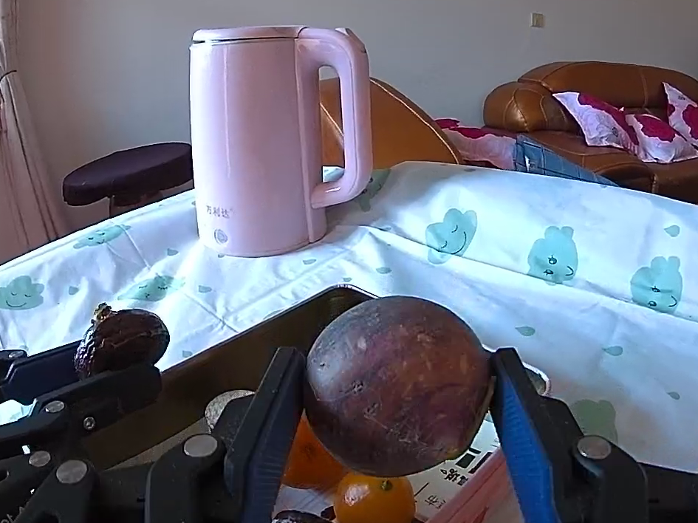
> If a photographer sorted just the round brown fruit near (x=397, y=377) and the wrinkled fruit near (x=131, y=337) into near and far layers, would the round brown fruit near (x=397, y=377) go in the foreground or the background?
The foreground.
> Does the box near (x=459, y=493) come before or after the image centre in a right-to-left scan?
Before.
> Which object has less sideways clearance from the picture's left border, the wrinkled fruit near (x=131, y=337) or the round brown fruit near (x=397, y=377)?
The wrinkled fruit.
> Which would a tape measure from the camera show a smaller reading for, the round brown fruit near (x=397, y=377) or the wrinkled fruit near (x=131, y=337)?
The round brown fruit.
> If the wrinkled fruit near (x=131, y=337) were pulled directly toward the round brown fruit near (x=397, y=377), would it move to the right or left in the image?
Right.
